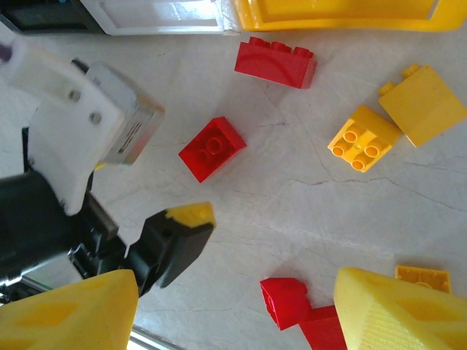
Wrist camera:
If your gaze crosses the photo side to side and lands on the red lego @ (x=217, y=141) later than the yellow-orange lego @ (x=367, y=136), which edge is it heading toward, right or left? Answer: left
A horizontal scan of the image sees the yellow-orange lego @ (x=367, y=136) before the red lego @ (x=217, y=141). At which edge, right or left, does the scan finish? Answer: left
